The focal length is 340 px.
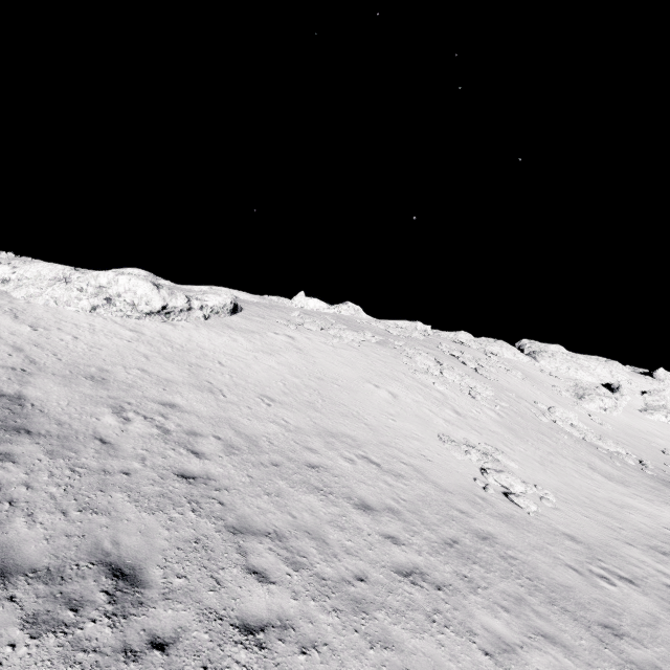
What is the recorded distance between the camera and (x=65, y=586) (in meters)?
4.94

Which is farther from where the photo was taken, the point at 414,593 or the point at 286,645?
the point at 414,593

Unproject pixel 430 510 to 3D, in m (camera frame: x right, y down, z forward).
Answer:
(3.21, 5.87, 11.22)

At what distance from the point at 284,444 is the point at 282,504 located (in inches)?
126

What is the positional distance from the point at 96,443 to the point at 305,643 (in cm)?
676

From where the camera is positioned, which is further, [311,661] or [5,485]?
[5,485]

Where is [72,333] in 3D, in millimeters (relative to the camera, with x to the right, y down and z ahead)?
(-12293, -74, 15703)

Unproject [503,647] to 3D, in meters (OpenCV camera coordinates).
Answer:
(3.47, 6.46, 6.93)

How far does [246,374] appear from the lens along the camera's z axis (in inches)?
682

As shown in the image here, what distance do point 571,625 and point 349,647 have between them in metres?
6.40

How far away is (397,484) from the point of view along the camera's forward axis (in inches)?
476

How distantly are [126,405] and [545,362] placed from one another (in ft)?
233

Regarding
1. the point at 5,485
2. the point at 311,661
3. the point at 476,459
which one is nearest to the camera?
the point at 311,661

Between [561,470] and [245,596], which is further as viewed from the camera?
[561,470]

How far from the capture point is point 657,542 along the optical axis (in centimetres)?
1488

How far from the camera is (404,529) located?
9.72m

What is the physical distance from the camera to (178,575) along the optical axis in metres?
5.79

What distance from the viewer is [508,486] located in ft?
48.1

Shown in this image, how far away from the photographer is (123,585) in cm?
527

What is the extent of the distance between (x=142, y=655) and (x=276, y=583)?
2453 millimetres

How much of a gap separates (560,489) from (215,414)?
17.3 m

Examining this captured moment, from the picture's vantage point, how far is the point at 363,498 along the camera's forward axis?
34.3ft

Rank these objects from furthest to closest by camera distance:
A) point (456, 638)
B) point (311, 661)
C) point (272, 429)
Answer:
point (272, 429) > point (456, 638) > point (311, 661)
